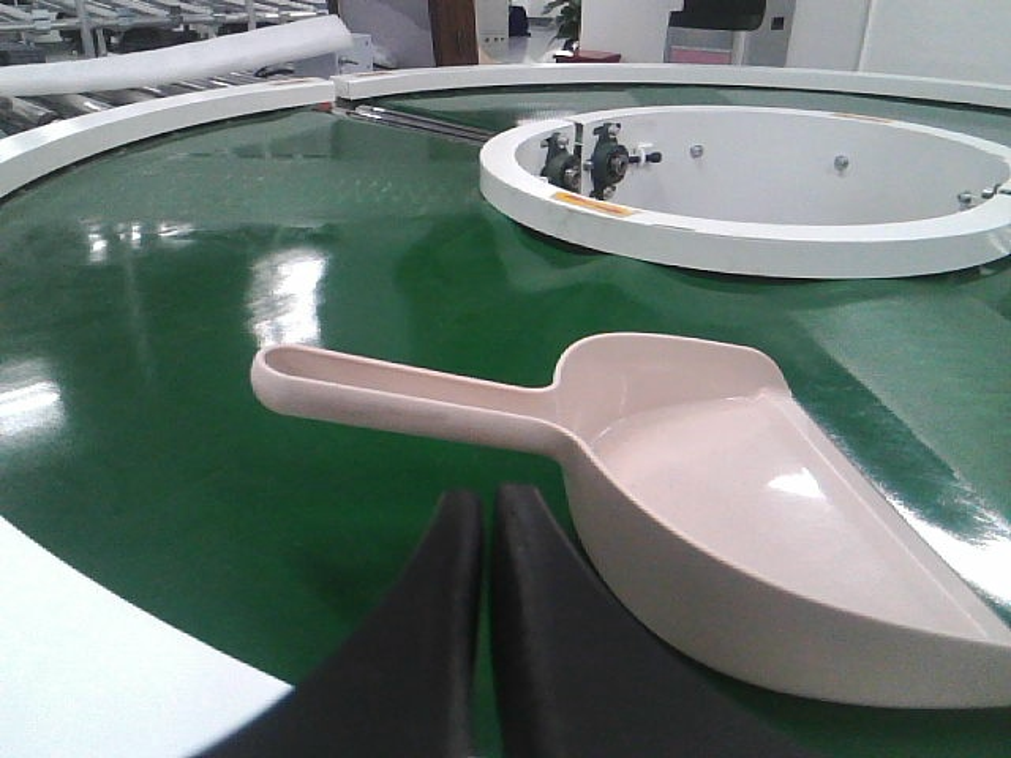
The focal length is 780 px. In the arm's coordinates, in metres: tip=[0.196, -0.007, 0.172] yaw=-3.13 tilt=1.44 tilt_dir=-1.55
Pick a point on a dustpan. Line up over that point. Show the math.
Dustpan: at (711, 491)
Where the gripper would land: (483, 544)
Error right in the image ≈ 0.109 m
Error up in the image ≈ 0.201 m
Image right, in the arm's axes = (cos(yaw), sin(yaw)) = (cos(-3.13), sin(-3.13)) = (-1.000, -0.012)
Image up, in the arm's axes = (-sin(yaw), cos(yaw)) = (0.012, -1.000)
Move = error right × image right + error up × image up = 0.109 × (-1.000, -0.012) + 0.201 × (0.012, -1.000) = (-0.107, -0.202) m
New position = tip + move = (0.196, -0.007) + (-0.107, -0.202) = (0.089, -0.209) m
Distance to move = √((-0.107)² + (-0.202)²) = 0.229 m
Already lined up (within 0.02 m)? 0.229 ≥ 0.02, so no
